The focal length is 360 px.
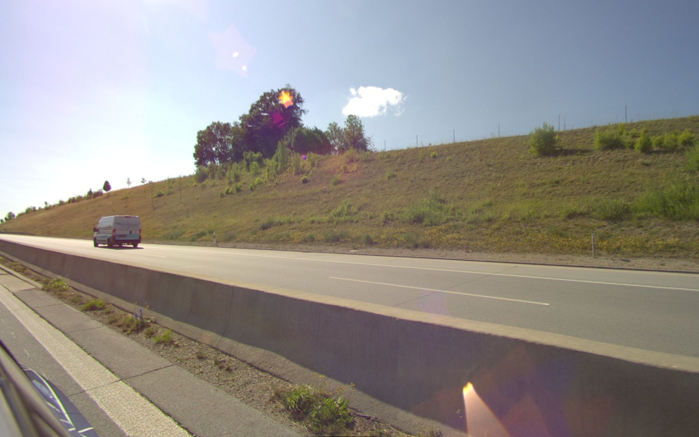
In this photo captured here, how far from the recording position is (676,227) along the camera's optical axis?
1461 cm

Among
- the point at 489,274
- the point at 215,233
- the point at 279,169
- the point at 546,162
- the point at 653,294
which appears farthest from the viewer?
the point at 279,169

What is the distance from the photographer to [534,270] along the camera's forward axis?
462 inches

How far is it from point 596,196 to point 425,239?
903 cm

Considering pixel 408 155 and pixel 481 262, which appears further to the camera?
pixel 408 155

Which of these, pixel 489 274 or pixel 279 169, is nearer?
pixel 489 274

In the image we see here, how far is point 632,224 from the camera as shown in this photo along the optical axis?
15744mm

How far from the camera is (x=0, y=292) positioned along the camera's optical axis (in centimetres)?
851

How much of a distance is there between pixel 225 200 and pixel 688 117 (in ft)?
163

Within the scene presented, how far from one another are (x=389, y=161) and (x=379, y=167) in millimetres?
2443

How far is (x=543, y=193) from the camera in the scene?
21439 mm

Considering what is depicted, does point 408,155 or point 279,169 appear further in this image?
point 279,169

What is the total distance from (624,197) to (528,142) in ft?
51.5

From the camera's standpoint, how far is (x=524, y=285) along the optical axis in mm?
9060

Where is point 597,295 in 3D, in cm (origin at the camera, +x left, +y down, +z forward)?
(-541, 162, 775)

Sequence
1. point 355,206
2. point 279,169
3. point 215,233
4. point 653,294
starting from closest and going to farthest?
point 653,294, point 355,206, point 215,233, point 279,169

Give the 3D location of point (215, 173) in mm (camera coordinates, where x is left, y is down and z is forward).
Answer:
(27891, -9332, 78875)

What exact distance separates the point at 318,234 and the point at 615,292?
20573 mm

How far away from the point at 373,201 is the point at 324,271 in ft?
59.6

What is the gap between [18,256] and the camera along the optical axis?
16.0 meters

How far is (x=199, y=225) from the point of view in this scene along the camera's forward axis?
42.4 meters

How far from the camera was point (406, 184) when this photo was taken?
104 feet

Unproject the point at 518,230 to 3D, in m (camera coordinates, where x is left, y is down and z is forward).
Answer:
(-8.77, 0.63, 18.31)
